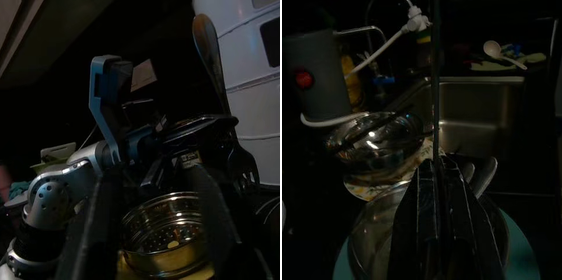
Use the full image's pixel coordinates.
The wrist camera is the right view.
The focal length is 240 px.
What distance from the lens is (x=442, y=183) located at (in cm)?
8.4

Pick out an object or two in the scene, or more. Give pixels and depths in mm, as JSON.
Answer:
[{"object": "steel bowl", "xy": [375, 141], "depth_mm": 435}]

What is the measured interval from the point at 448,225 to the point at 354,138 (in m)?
0.36

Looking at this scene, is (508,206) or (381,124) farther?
(381,124)

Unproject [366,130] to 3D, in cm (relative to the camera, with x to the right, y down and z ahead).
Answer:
(-9.9, -1.7, 42.2)

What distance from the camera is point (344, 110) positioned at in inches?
22.52

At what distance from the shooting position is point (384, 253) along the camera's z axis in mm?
210

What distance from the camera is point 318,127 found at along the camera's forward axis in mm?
538

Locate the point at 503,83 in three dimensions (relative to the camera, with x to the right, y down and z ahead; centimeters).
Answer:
(26.2, -18.2, 76.9)

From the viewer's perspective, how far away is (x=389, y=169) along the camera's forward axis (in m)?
0.38

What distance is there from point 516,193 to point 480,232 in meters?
0.29

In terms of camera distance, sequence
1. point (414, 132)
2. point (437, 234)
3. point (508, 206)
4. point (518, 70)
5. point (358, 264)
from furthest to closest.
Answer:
point (518, 70) → point (414, 132) → point (508, 206) → point (358, 264) → point (437, 234)

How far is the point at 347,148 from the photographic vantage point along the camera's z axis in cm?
38.7

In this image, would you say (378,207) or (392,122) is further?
(392,122)

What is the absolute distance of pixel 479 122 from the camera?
2.506 ft

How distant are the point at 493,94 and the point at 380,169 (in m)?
0.54

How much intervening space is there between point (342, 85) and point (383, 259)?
454 mm

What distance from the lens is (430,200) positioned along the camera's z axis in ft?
0.25
